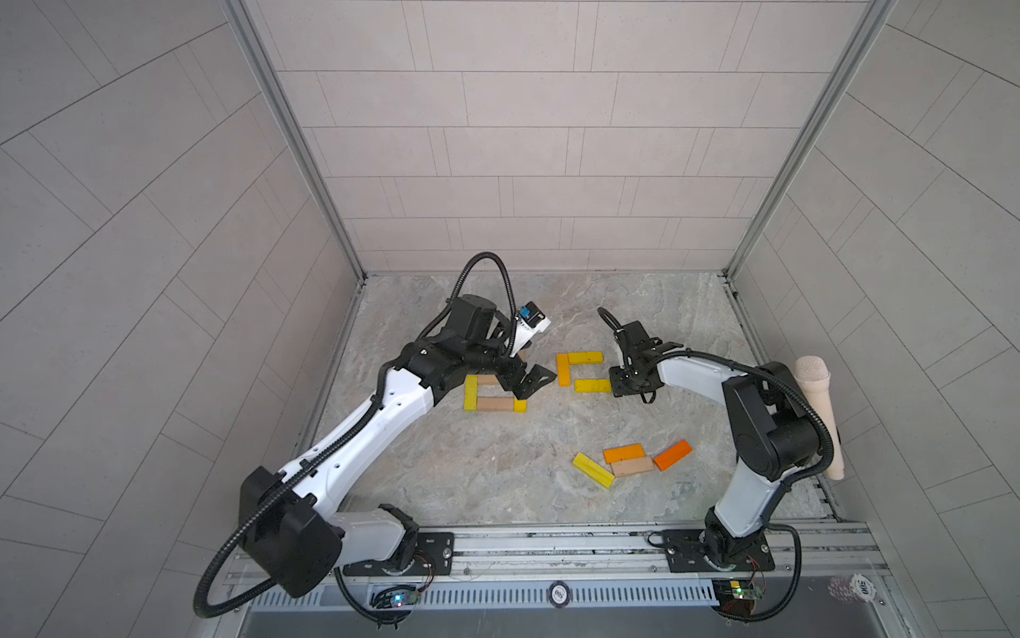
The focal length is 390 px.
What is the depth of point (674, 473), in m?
0.846
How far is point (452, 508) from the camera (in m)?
0.801
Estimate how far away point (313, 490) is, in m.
0.402
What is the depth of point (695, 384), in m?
0.627
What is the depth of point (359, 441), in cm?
44.7
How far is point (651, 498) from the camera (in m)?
0.816
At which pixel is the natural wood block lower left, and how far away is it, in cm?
(485, 403), 94.3 cm
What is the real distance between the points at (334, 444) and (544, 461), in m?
0.525
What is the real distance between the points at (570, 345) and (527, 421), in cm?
24.2
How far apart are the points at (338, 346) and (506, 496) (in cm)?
63.9
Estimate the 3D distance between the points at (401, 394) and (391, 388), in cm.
1.5
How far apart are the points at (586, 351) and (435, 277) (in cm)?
52.1
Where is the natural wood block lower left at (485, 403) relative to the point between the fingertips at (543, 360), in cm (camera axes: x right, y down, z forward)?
-13.2, 13.3, 20.4
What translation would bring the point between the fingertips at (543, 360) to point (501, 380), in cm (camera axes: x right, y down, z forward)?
-7.4, 2.5, -7.0
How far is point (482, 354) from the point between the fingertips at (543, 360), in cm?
15.6
